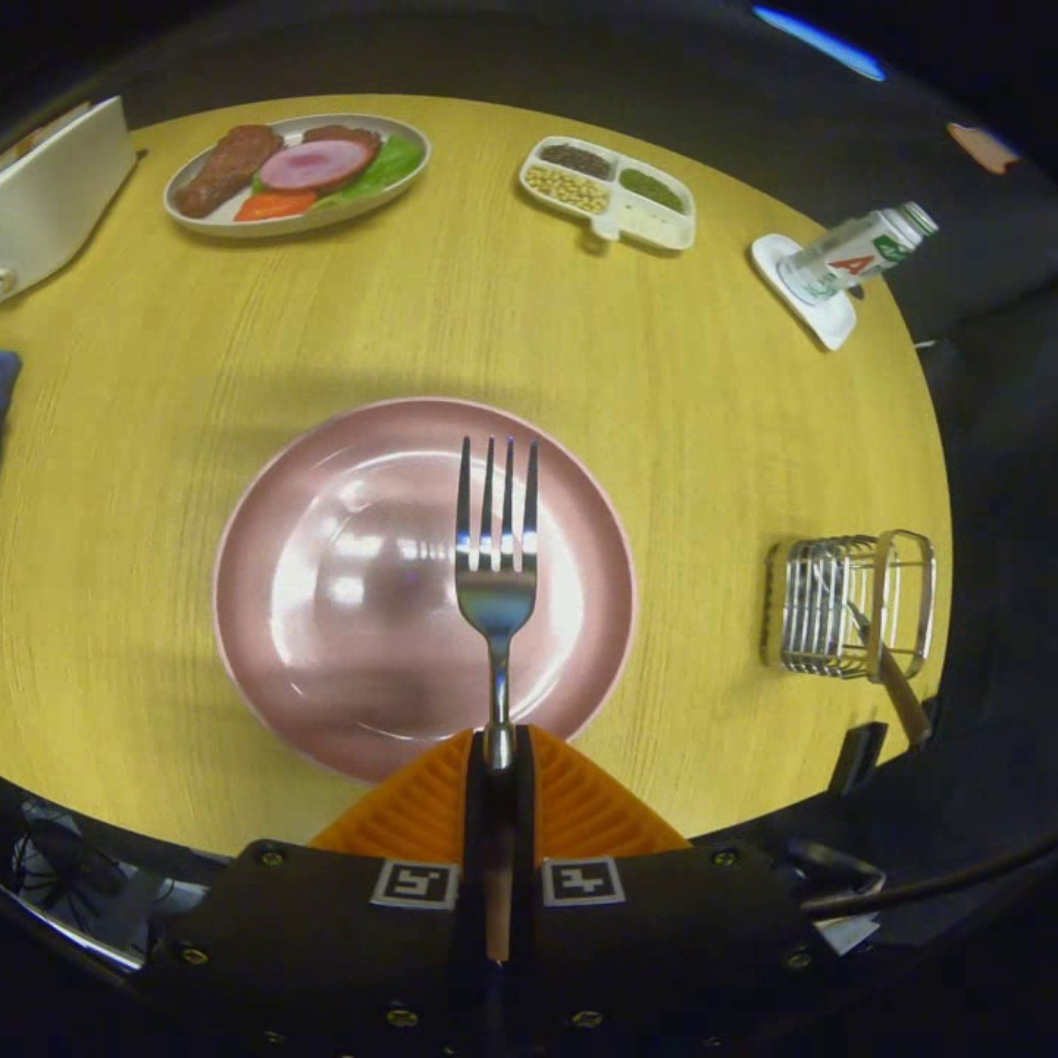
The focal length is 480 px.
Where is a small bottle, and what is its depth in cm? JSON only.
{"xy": [825, 269], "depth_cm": 30.2}
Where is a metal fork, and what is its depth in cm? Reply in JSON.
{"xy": [498, 578], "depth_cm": 14.3}
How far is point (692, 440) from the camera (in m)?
0.295
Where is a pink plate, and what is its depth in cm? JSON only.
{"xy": [354, 656], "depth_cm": 21.7}
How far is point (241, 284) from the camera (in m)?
0.222
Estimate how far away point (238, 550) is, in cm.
19.1
